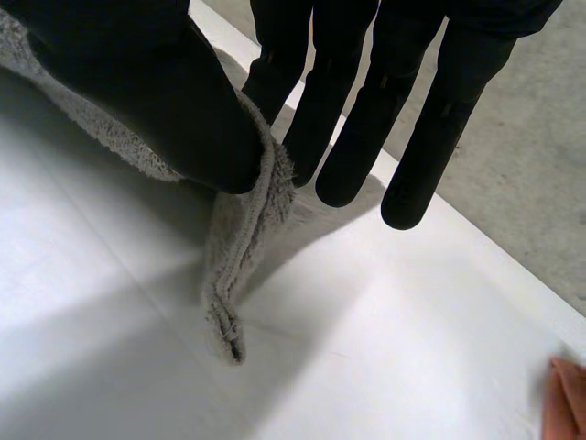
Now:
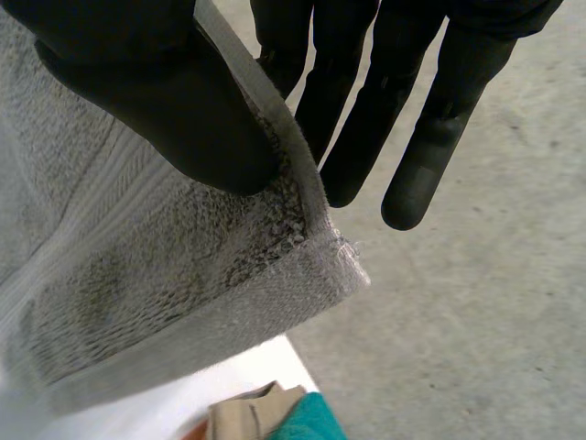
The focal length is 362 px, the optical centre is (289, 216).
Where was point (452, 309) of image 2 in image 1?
out of view
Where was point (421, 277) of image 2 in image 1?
out of view
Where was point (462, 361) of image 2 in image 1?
out of view
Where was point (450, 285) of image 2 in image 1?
out of view
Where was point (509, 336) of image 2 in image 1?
out of view
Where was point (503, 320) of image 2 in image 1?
out of view
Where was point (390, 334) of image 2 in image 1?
out of view
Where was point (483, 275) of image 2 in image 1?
out of view
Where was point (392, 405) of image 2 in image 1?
out of view
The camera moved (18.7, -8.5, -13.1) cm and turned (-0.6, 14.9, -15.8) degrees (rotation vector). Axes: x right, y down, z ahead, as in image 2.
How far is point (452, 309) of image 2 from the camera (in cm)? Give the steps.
Same point in image 1: out of view, so can't triangulate
Estimated depth ≈ 62.9 cm
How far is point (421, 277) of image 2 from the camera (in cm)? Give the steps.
Same point in image 1: out of view, so can't triangulate
Estimated depth ≈ 64.7 cm
